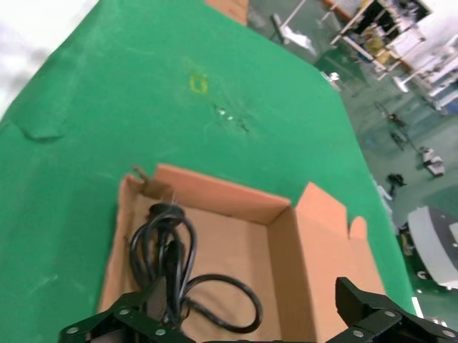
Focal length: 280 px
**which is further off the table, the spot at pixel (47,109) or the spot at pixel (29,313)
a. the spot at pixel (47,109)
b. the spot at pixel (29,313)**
a

